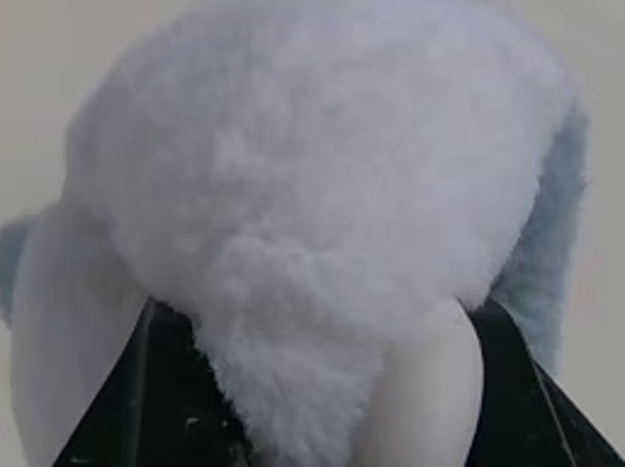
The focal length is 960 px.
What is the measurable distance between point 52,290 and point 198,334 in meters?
0.027

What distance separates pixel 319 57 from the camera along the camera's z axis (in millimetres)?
76

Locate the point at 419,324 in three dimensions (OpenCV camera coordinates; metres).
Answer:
(0.007, 0.006, 0.066)

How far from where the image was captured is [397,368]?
6.4 centimetres

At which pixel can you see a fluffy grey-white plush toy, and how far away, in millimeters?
(327, 263), 66 millimeters

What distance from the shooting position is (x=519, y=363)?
0.071 m

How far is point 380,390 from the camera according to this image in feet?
0.210

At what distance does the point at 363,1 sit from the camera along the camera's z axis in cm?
8.2

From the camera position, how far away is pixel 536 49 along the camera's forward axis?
0.279 feet

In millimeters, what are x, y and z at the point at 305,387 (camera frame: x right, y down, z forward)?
(-1, 10, 64)

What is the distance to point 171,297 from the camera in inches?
2.83

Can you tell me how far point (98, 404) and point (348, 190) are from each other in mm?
23

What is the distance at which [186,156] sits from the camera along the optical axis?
7.4cm
